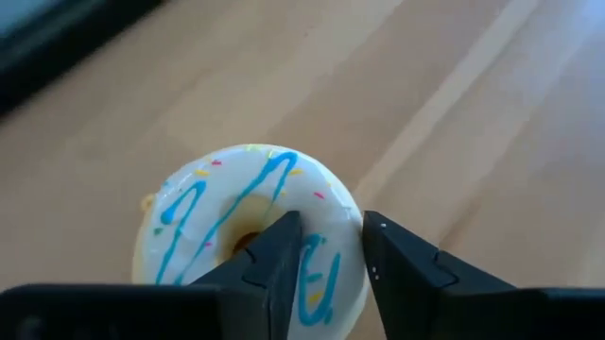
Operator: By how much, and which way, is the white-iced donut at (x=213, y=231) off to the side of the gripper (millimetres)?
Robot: Left: 40 mm
